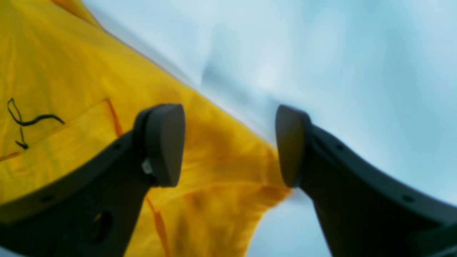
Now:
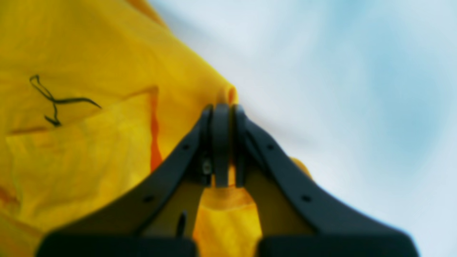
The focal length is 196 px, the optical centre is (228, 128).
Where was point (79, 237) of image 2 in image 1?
on the gripper
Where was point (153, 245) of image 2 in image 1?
on the gripper
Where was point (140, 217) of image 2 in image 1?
on the gripper
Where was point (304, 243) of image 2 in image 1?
on the gripper
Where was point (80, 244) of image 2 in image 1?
on the gripper
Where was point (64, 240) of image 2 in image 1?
on the gripper
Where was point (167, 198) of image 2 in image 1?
on the gripper
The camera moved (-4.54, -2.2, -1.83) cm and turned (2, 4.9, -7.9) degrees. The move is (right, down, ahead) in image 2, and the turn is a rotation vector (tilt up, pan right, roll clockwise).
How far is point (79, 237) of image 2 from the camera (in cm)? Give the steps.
Same point in image 1: it moves with the camera, so can't triangulate
Depth ≈ 4.0 cm
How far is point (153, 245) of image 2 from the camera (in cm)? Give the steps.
Same point in image 1: it moves with the camera, so can't triangulate
Depth ≈ 3.9 cm
